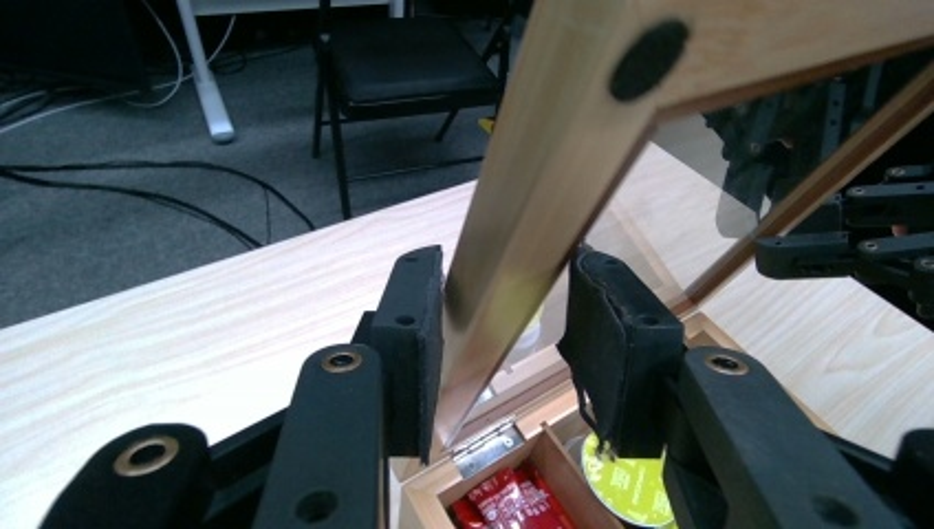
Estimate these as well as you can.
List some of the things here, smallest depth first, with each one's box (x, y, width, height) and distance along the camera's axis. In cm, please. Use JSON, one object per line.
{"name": "yellow-green round container", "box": [582, 434, 94, 95], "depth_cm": 23.4}
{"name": "black folding chair", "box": [313, 0, 198, 218], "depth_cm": 113.7}

